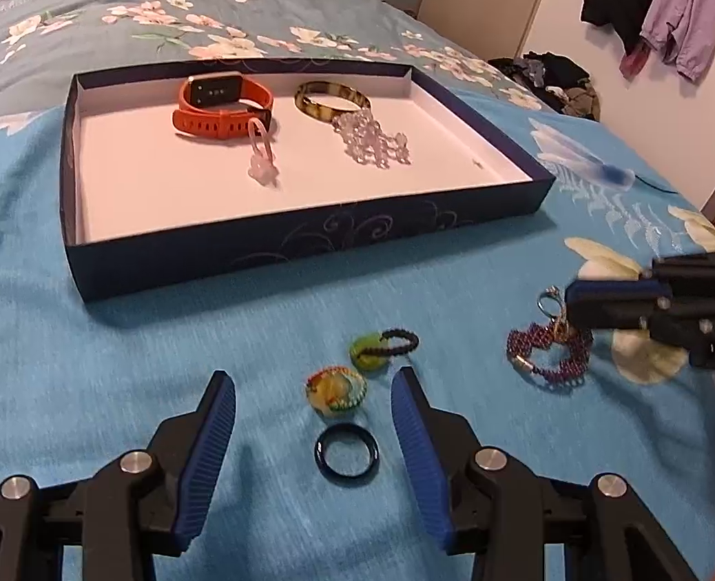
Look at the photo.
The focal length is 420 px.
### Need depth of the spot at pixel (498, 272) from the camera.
~23.3 cm

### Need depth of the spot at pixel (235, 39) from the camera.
~53.5 cm

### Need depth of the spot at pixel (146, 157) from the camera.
~21.9 cm

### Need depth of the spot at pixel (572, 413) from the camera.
~18.0 cm

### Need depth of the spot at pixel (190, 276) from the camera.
~17.0 cm

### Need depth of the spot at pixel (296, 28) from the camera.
~78.8 cm

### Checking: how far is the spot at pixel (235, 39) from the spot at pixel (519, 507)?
~65.8 cm

